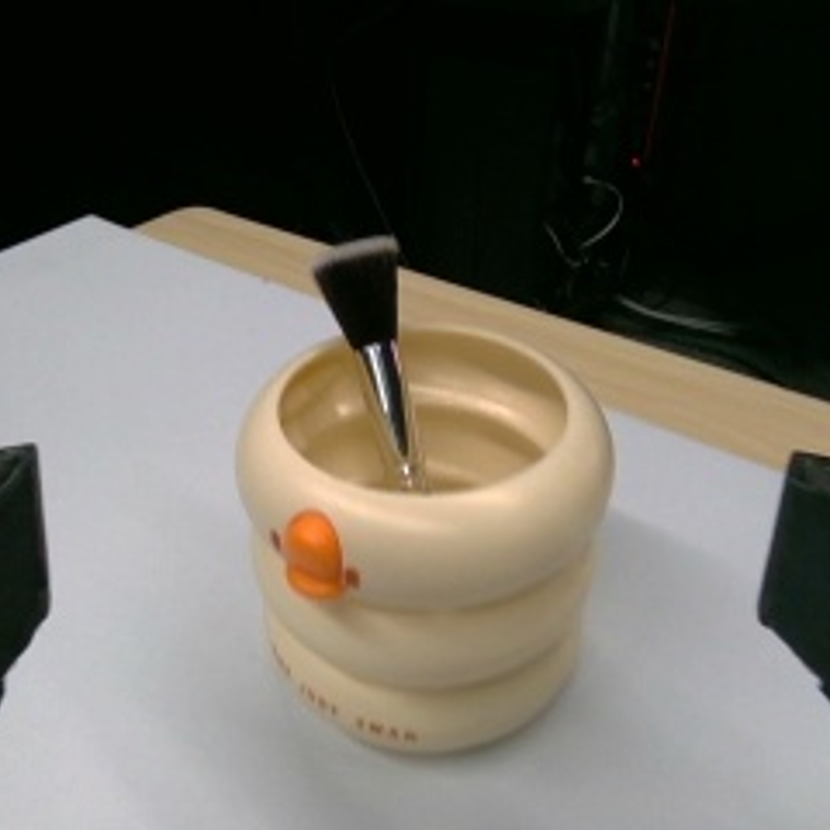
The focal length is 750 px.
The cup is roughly 4 inches across.
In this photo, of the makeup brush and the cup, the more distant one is the makeup brush.
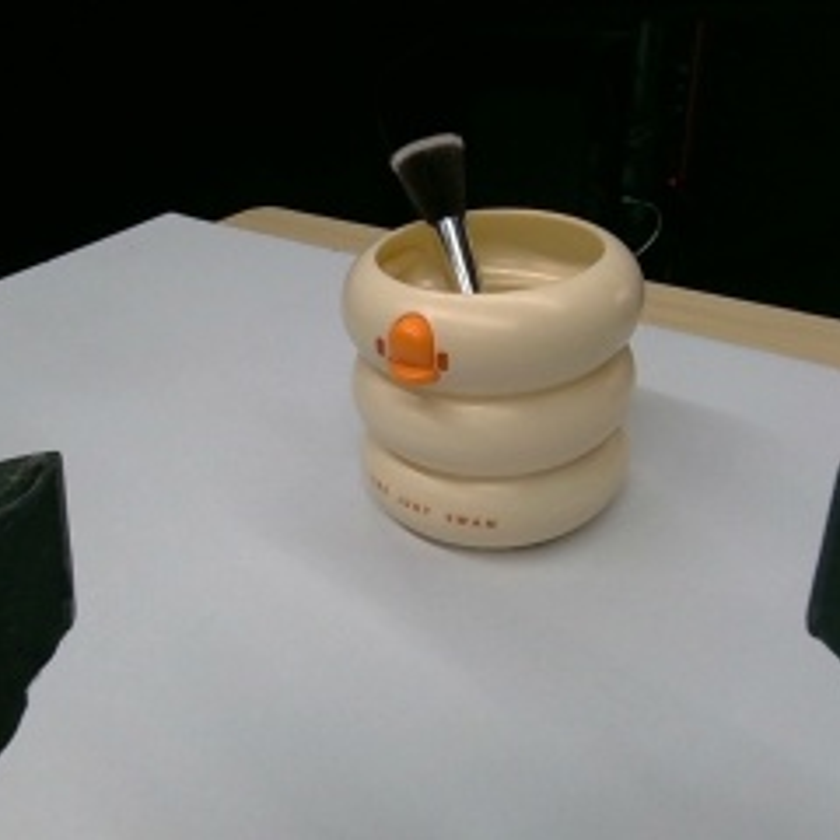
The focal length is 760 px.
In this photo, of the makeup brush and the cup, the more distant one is the makeup brush.
